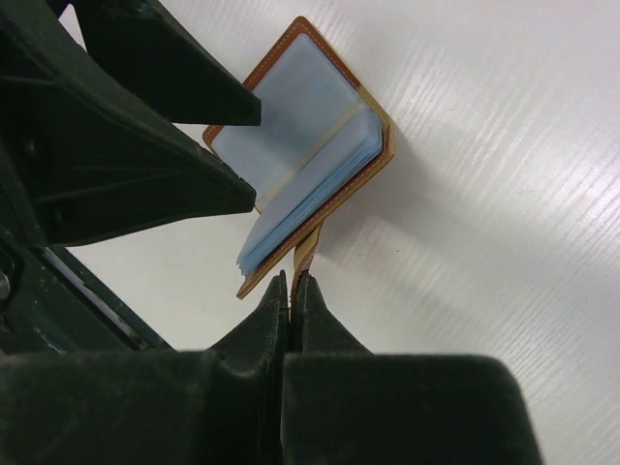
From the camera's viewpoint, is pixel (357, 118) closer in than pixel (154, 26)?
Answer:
No
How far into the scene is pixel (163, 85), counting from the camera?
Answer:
The depth is 19.1 cm.
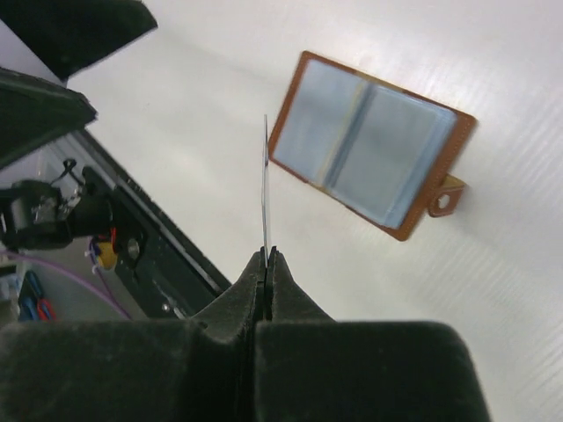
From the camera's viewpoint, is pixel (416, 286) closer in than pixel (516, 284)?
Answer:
No
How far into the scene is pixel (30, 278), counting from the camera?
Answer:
The depth is 76.3 cm.
